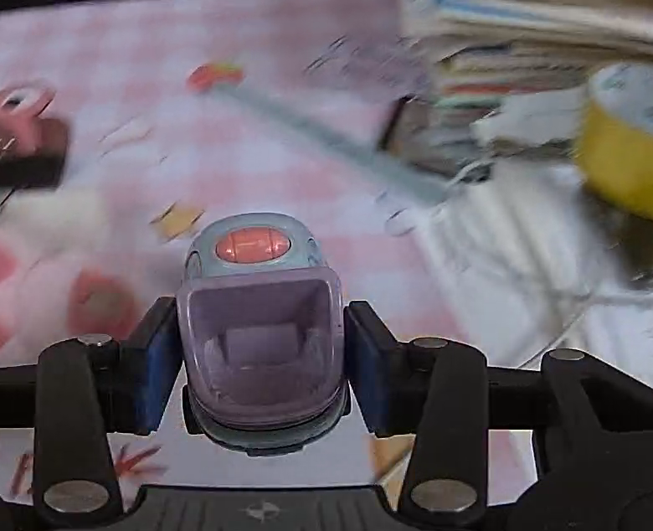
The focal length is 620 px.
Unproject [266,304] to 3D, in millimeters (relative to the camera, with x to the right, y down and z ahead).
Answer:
(-12, 8, 126)

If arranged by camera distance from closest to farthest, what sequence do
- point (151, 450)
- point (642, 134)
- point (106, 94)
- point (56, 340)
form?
point (56, 340) < point (151, 450) < point (642, 134) < point (106, 94)

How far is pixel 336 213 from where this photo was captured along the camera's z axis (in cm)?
33.1

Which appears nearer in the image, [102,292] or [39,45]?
[102,292]

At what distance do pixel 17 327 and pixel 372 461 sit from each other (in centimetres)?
14.3

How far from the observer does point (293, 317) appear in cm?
12.9

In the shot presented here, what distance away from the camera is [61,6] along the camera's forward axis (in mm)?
524

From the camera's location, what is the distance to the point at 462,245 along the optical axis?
1.028ft

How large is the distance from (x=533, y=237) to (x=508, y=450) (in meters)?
0.117

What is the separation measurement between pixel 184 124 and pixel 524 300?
231 mm

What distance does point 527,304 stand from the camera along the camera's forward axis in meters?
0.288

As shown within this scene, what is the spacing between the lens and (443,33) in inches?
13.90

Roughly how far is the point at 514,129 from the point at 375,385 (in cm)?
29.1

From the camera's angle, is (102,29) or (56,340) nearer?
(56,340)

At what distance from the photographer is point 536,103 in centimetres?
36.2

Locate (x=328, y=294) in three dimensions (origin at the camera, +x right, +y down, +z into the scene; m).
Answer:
(0.000, 0.006, 0.125)

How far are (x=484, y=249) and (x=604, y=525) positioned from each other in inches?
10.36

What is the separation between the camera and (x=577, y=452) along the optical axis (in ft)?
0.223

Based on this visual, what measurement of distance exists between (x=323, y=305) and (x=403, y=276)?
18.1cm

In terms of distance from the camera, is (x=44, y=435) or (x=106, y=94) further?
(x=106, y=94)

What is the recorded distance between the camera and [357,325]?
0.121m

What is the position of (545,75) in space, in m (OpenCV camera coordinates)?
(0.141, -0.115, 0.366)

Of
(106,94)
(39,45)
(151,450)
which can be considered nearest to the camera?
(151,450)
